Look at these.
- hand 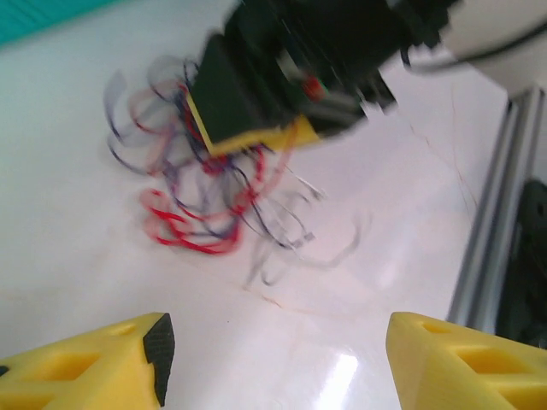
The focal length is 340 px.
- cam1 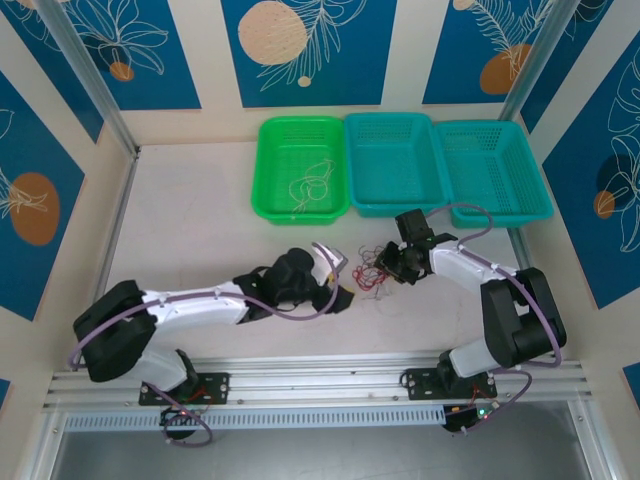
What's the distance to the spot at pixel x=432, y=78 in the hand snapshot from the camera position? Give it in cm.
About 40.4 cm.

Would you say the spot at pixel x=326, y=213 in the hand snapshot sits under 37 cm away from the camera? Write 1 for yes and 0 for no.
1

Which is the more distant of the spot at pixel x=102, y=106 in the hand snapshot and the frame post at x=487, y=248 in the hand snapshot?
The frame post at x=487, y=248 in the hand snapshot.

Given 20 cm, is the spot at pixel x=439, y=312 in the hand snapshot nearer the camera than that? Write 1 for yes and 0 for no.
0

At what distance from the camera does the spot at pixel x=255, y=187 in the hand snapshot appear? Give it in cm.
About 25.3 cm.

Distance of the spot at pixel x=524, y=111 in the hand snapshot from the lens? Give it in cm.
About 44.8 cm.

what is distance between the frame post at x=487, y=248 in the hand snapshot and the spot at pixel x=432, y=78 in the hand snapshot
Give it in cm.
About 21.9 cm.

